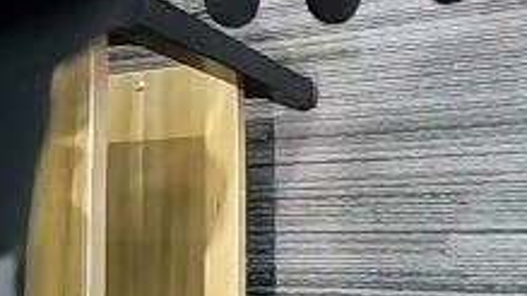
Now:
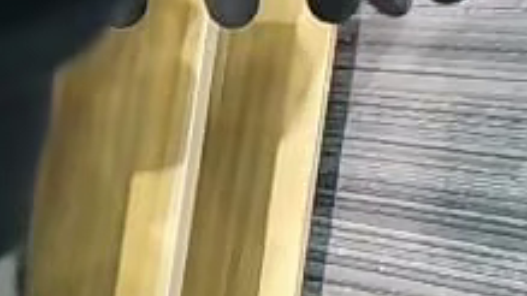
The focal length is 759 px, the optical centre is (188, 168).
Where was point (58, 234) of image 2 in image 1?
out of view
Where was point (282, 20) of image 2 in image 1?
[189, 134]
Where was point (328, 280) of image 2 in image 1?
out of view
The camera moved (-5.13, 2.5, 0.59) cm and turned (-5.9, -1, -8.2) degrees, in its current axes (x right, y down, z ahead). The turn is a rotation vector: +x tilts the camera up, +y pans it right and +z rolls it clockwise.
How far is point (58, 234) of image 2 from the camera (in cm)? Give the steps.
In image 1: out of view, so can't triangulate
Estimated depth ≈ 42.6 cm
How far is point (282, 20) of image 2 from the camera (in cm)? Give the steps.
In image 1: (189, 134)
Lens distortion: small
Without the rotation = (189, 134) rotated by (5.9, 1, 8.2) degrees = (213, 57)
Disparity in x = 213 − 282 = -69 px
Pixels from centre = 213 − 188 = 25 px
Depth = (focal length × move right − pixels from centre × move ahead) / disparity = (759 × (-5.13) − 25 × 0.59) / (-69) = (-3893.67 − 14.75) / (-69) = -3908.42 / (-69) = 56.6 cm
